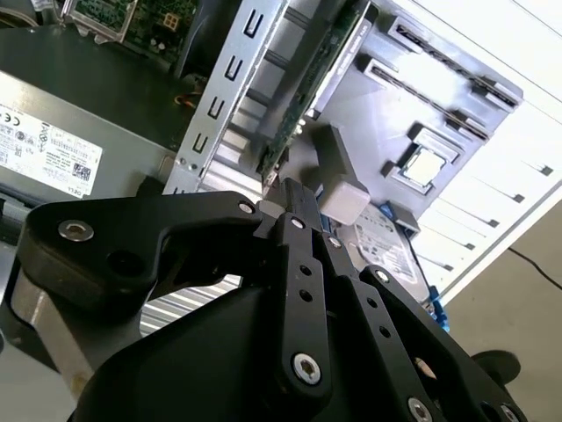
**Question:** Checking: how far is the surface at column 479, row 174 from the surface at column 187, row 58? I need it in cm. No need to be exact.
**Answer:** 34 cm.

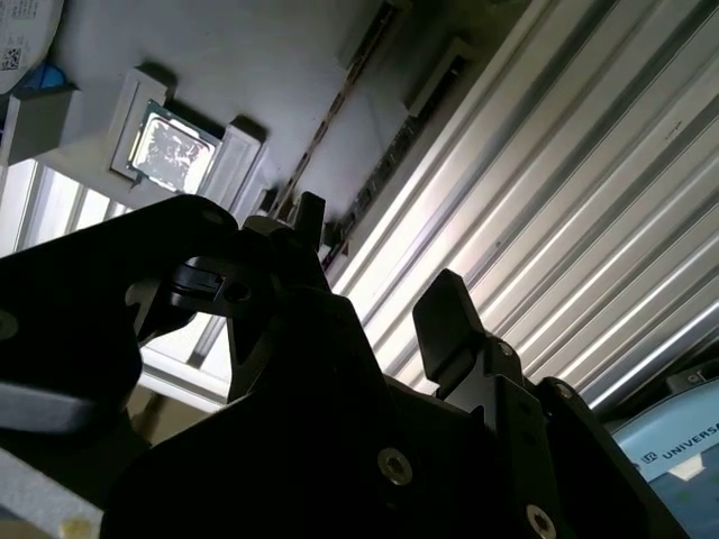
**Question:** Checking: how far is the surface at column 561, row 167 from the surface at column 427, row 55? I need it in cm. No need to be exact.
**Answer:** 9 cm.

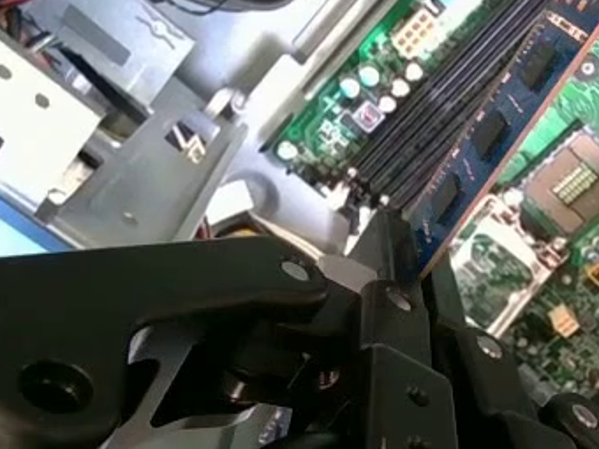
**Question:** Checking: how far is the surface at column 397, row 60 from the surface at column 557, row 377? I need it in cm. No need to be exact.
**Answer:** 20 cm.

